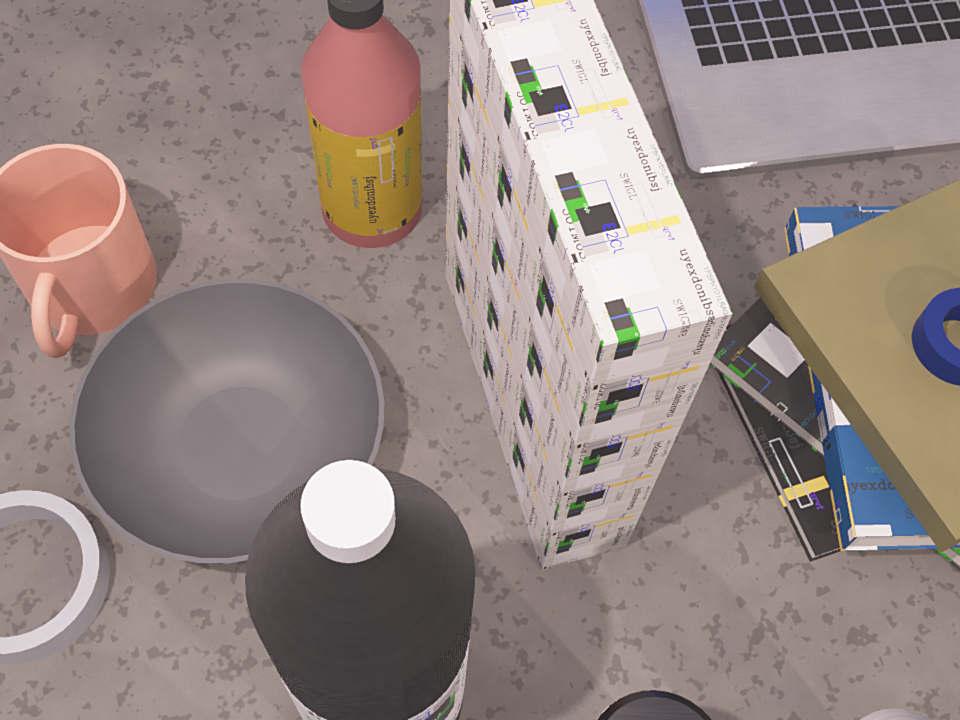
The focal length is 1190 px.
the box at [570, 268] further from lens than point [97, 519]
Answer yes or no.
no
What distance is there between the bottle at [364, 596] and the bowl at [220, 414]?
349 mm
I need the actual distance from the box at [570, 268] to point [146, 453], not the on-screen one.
355 mm
